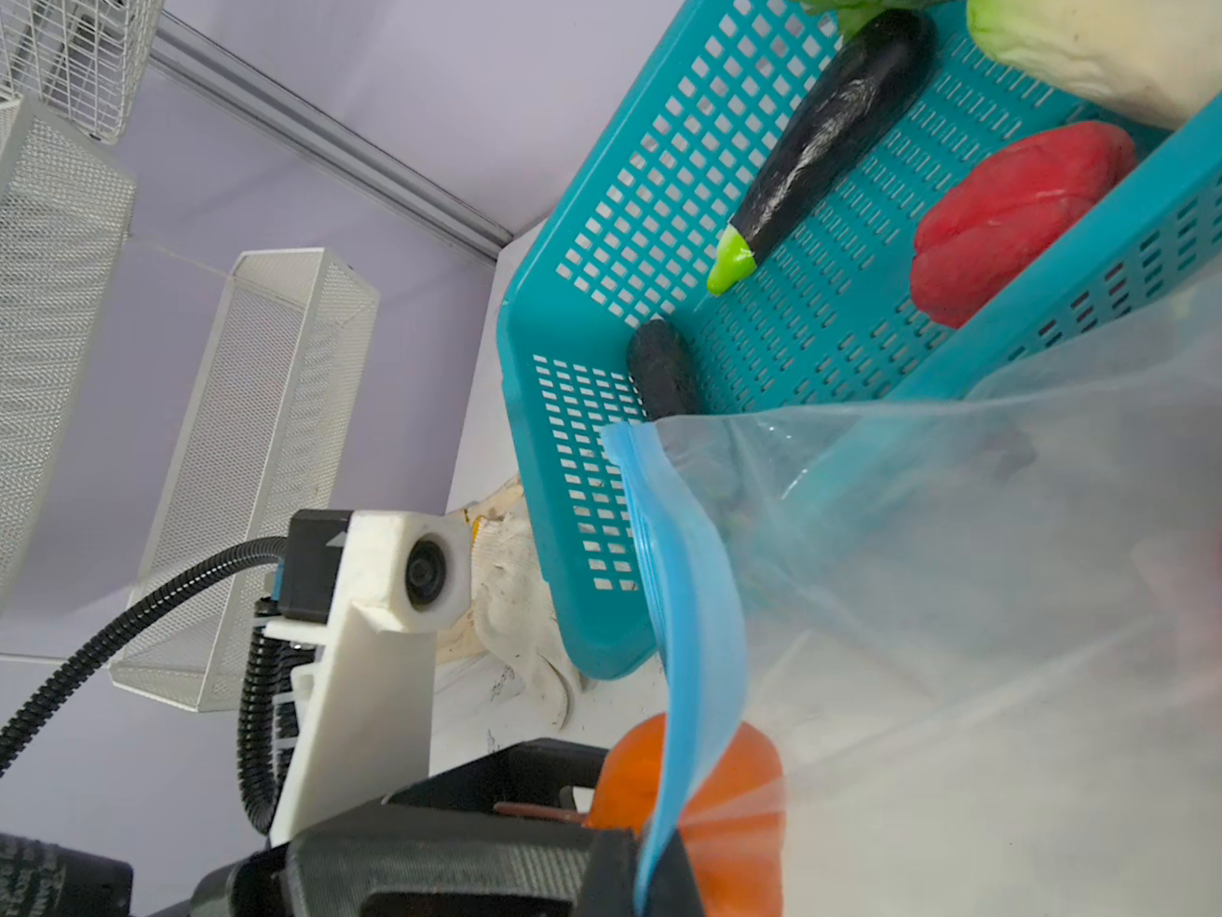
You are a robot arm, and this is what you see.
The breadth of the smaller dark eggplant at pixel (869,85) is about 38 millimeters.
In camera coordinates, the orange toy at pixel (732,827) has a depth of 108 millimeters.
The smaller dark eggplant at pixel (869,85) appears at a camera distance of 307 millimeters.
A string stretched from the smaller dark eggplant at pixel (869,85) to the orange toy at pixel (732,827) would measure 329 millimeters.
